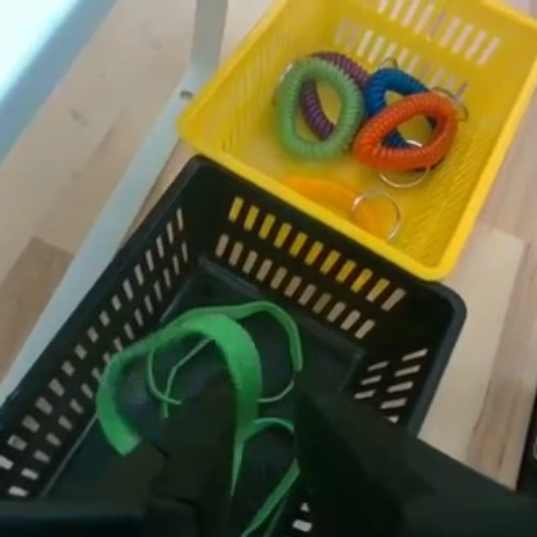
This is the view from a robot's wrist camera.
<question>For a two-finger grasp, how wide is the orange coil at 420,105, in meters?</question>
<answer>0.034 m</answer>
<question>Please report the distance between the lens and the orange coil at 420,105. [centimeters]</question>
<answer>24.9 cm</answer>
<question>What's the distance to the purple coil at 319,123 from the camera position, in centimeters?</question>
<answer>26.3 cm</answer>
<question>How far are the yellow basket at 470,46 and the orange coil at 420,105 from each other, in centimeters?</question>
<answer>4.4 cm</answer>
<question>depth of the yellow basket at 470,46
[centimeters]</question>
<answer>25.8 cm</answer>
